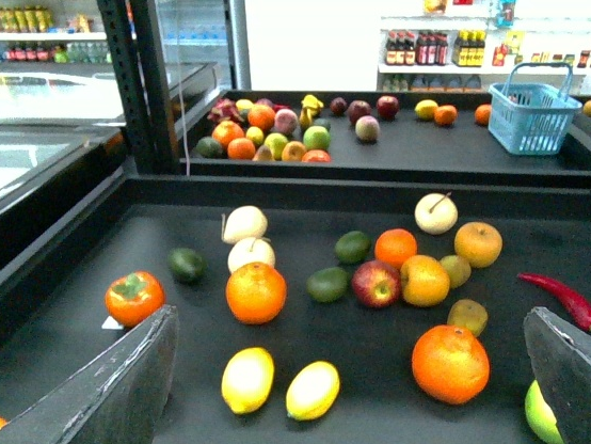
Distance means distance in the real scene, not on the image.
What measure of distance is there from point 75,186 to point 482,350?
0.863 m

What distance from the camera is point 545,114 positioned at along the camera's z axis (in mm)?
1156

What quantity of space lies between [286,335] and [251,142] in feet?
2.455

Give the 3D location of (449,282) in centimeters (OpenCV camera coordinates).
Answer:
(26.7, 10.4, 72.3)

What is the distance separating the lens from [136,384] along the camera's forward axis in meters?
0.081

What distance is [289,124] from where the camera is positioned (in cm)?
139.5

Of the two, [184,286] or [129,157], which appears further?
[129,157]

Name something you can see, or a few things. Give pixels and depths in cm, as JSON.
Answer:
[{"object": "larger orange", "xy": [451, 364], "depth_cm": 51.8}, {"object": "shelf", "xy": [383, 419], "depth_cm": 53.8}]

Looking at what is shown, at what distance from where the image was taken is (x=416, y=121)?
1.520 m

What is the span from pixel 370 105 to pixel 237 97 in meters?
0.523

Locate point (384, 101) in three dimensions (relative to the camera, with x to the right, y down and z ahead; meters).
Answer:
(0.321, -0.432, 1.521)

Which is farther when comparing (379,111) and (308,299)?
(379,111)

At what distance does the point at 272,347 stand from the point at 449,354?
265 mm

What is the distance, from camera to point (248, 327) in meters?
0.692

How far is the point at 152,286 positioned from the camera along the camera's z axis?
0.705 m

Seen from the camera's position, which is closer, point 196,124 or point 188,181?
point 188,181

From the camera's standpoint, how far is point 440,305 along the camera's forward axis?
2.340 ft

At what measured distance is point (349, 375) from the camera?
1.966ft
